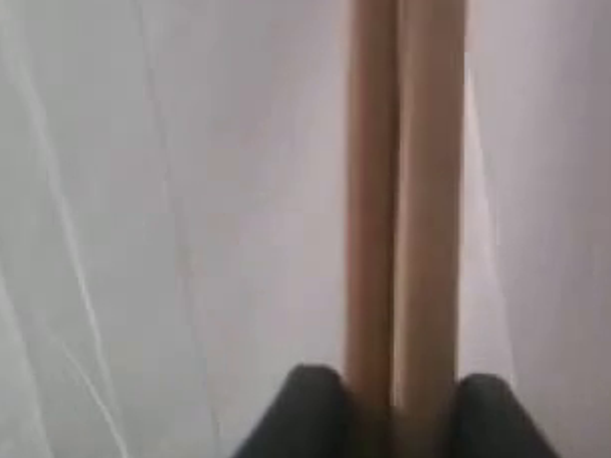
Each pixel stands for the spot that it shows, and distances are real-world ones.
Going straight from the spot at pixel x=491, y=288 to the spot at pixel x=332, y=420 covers 0.327 m.
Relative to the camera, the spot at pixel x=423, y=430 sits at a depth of 0.106 m.
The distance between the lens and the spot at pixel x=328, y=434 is 0.099 m.
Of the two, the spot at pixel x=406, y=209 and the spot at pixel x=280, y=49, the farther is the spot at pixel x=280, y=49.
